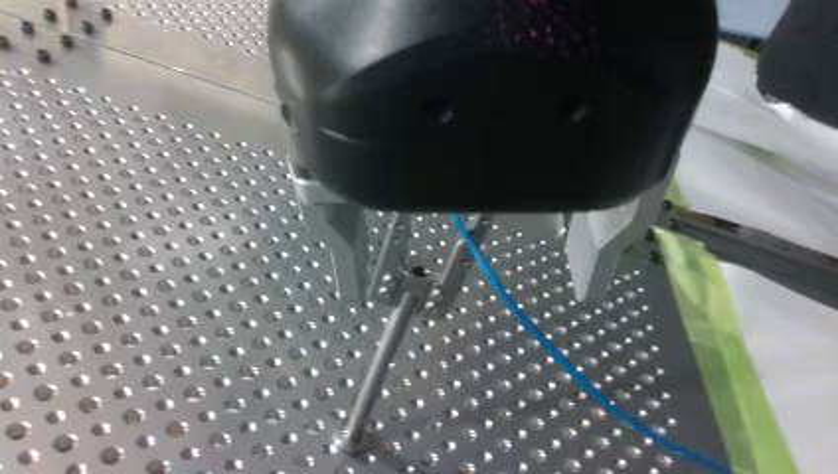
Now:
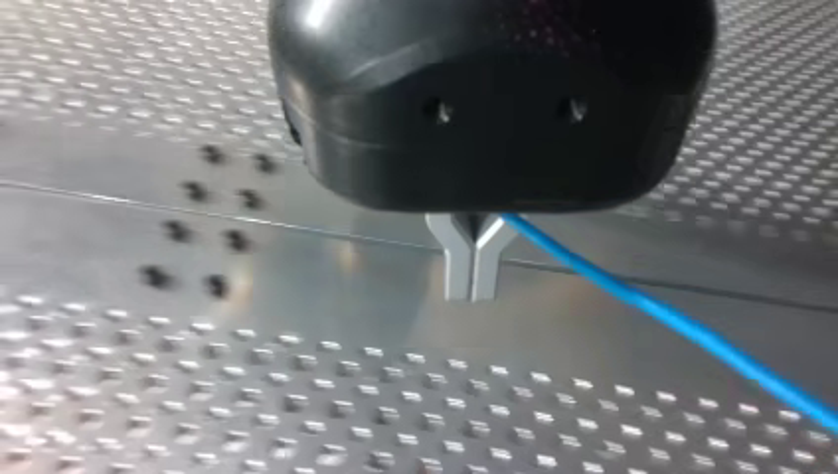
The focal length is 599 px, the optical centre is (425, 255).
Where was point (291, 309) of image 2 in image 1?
[92, 80]
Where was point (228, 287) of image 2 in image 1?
[54, 61]
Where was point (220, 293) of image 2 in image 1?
[47, 62]
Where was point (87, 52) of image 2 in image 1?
out of view
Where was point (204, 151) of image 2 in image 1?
[68, 0]
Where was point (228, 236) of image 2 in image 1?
[65, 40]
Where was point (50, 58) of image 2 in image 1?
out of view
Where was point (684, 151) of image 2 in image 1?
hidden
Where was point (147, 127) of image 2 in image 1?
out of view
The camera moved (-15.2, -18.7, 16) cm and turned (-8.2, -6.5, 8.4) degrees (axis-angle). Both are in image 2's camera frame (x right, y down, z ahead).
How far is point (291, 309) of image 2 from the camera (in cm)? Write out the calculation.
In image 1: (92, 80)
Lens distortion: small
Without the rotation = (92, 80) rotated by (8.2, 6.5, -8.4) degrees = (136, 42)
Parallax in y = 42 - 309 = -267 px
Pixels from centre = 42 - 255 = -213 px
Depth = (focal length · move down - pixels from centre · move ahead) / parallax = (599 · (-18.7) - (-213) · 16) / (-267) = (-11201.3 - (-3408)) / (-267) = -7793.3 / (-267) = 29.2 cm
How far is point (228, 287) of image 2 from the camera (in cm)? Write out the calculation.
In image 1: (54, 61)
Lens distortion: small
Without the rotation = (54, 61) rotated by (8.2, 6.5, -8.4) degrees = (97, 30)
Parallax in y = 30 - 287 = -257 px
Pixels from centre = 30 - 255 = -225 px
Depth = (focal length · move down - pixels from centre · move ahead) / parallax = (599 · (-18.7) - (-225) · 16) / (-257) = (-11201.3 - (-3600)) / (-257) = -7601.3 / (-257) = 29.6 cm
